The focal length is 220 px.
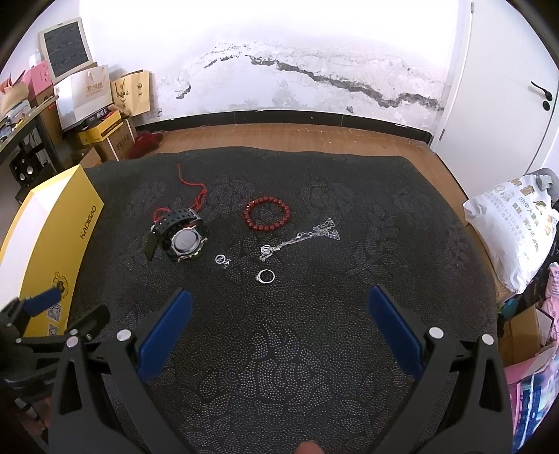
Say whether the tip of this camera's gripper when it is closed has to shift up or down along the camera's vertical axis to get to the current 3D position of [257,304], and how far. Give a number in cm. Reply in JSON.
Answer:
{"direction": "down", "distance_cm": 4.8}

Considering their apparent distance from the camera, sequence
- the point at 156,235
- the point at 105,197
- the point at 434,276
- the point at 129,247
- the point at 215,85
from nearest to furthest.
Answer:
the point at 156,235, the point at 434,276, the point at 129,247, the point at 105,197, the point at 215,85

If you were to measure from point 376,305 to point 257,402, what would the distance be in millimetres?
165

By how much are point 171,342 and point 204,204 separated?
0.27 metres

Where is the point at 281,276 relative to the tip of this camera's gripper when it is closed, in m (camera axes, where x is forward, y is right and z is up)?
(0.123, -0.001, -0.021)

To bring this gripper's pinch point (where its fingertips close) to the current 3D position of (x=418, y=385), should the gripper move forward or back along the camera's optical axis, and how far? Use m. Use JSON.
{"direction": "back", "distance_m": 0.087}

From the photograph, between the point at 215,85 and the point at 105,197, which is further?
the point at 215,85

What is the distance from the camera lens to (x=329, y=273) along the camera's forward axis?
25.5 centimetres

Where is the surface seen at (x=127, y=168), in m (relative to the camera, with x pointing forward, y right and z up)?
(0.403, -0.366, 0.144)

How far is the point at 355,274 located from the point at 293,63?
56.54 inches

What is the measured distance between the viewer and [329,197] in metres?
0.34

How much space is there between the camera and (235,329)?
212mm

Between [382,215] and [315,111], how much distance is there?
4.446ft

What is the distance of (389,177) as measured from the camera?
0.38m

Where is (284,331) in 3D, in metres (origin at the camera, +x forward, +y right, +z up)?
(0.212, 0.004, -0.110)

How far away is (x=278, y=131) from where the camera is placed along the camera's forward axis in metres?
1.38

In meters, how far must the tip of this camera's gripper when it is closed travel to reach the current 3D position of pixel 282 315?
0.11

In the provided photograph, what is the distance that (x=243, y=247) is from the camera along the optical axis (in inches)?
10.94

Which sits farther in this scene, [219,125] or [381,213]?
[219,125]

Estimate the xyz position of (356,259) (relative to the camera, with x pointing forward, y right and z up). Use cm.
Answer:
(26.7, 9.9, -4.0)

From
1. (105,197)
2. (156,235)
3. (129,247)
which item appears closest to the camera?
(156,235)

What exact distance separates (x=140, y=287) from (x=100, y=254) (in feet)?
0.40

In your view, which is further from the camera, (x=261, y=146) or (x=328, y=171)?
(x=261, y=146)

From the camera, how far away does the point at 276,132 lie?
138.2cm

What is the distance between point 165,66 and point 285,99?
0.95m

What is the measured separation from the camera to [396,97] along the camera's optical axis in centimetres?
120.2

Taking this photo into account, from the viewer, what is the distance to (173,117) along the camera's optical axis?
4.573 ft
